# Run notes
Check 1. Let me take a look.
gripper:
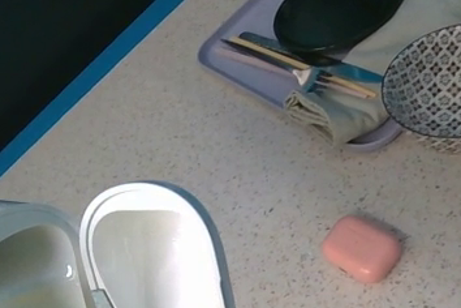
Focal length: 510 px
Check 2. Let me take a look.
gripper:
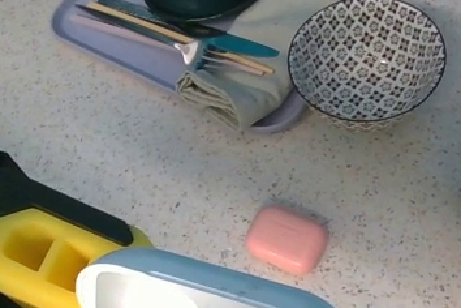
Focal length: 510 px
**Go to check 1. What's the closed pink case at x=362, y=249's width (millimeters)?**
approx. 57mm

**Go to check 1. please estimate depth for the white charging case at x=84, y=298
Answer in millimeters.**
approx. 88mm

